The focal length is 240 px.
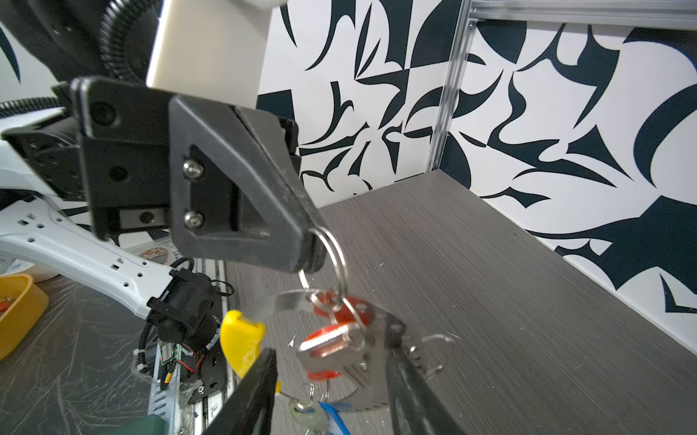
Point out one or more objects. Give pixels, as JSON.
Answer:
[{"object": "red-headed key", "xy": [327, 346]}, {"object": "small silver ring", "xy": [336, 259]}, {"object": "yellow sleeve", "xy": [241, 339]}, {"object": "keyring", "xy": [287, 301]}]

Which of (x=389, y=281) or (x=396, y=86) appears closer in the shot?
(x=389, y=281)

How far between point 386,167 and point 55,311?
2.908 feet

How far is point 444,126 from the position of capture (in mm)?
781

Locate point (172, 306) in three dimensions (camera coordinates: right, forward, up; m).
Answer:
(-0.227, 0.349, -0.115)

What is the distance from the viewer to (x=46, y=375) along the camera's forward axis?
41.7 cm

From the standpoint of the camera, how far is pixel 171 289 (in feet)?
1.192

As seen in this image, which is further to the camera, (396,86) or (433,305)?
(396,86)

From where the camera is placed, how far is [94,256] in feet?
1.073

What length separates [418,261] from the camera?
21.89 inches

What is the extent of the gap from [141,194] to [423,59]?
2.443ft

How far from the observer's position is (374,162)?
2.586ft

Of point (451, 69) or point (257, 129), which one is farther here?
point (451, 69)

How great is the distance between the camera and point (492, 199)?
2.301 ft

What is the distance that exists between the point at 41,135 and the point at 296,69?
473 millimetres

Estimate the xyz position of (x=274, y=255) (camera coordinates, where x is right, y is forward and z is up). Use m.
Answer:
(-0.019, 0.083, -0.011)

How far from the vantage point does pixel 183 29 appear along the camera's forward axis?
101 millimetres

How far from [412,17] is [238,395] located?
0.749 metres
